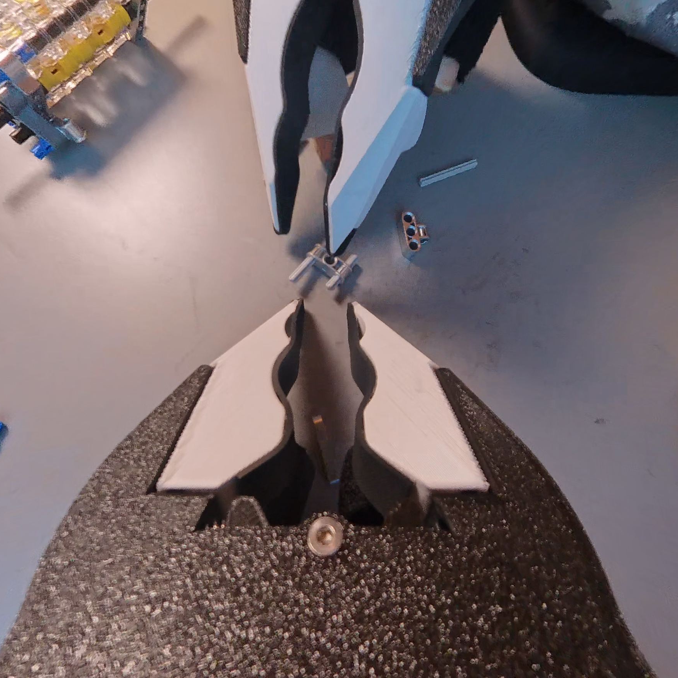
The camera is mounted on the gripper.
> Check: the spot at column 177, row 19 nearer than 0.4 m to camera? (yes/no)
Yes
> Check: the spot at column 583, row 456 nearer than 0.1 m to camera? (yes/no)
No
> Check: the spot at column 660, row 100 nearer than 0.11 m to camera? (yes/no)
No
